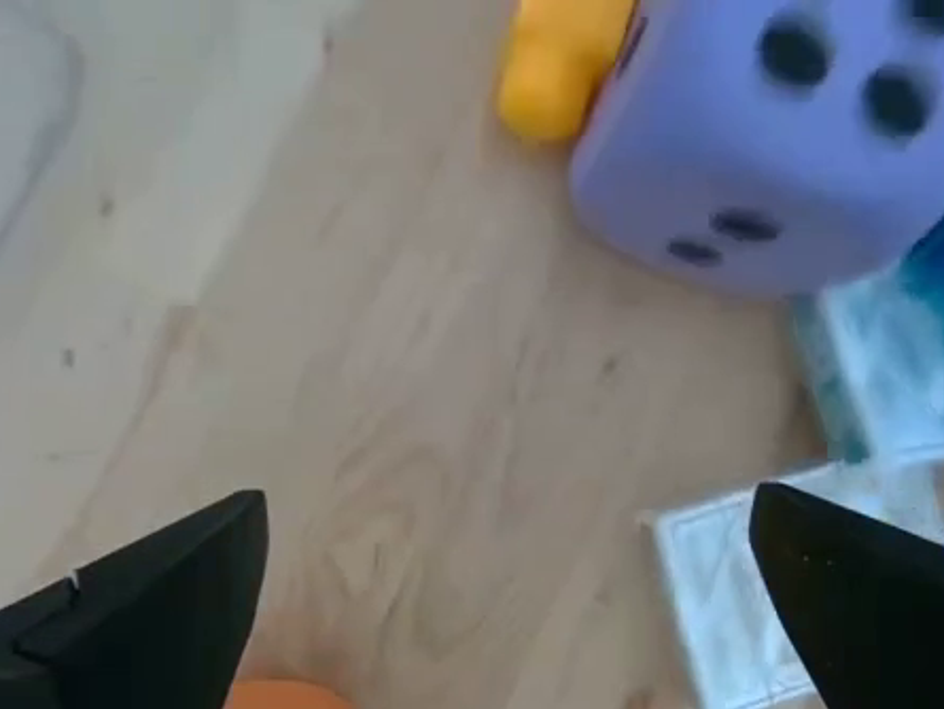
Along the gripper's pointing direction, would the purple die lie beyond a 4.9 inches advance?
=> no
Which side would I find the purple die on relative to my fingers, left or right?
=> right
